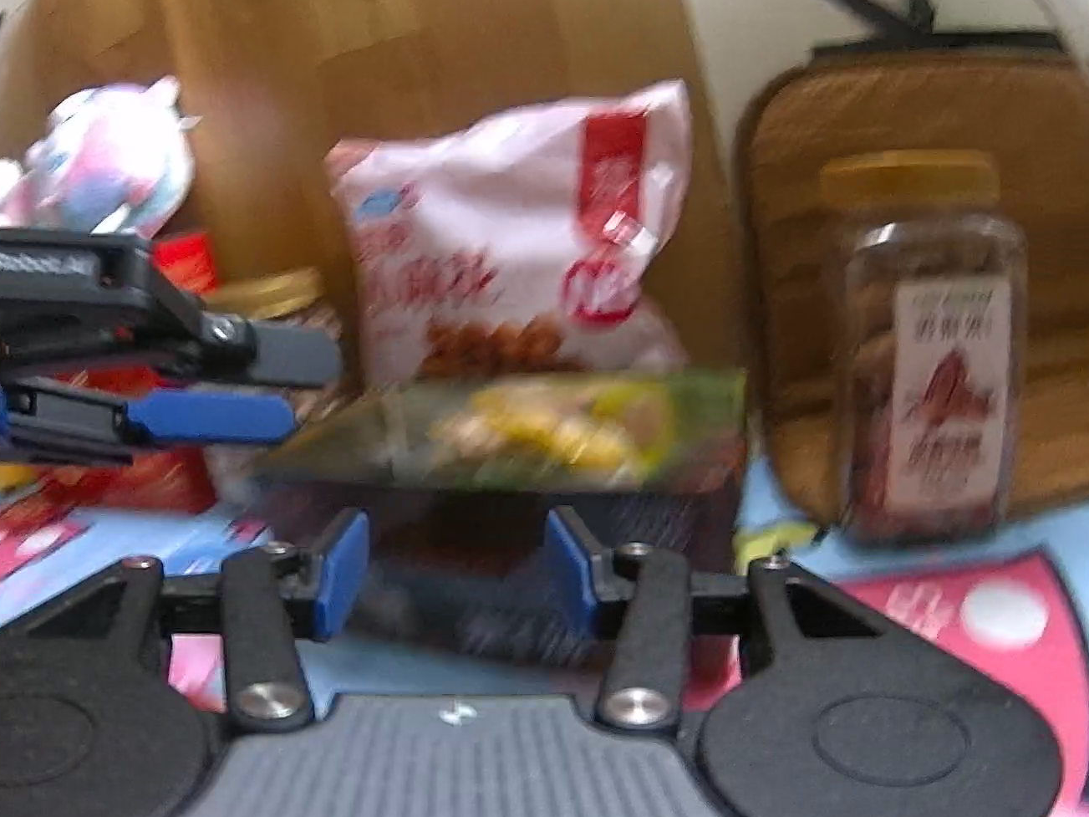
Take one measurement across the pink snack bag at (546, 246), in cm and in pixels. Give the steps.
Physical size ~ 20.2 cm
Endpoints: (360, 280), (675, 224)
Apparent size = sqrt((675 - 360)**2 + (280 - 224)**2) = 320 px
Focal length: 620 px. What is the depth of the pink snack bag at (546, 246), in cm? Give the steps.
Depth = focal length * physical size / apparent size = 620 * 20.2 / 320 = 39.1 cm
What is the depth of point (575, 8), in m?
0.352
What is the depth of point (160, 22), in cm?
45.6
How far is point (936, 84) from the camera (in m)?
0.270
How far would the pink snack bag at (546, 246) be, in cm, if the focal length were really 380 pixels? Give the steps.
Depth = focal length * physical size / apparent size = 380 * 20.2 / 320 = 24.0 cm
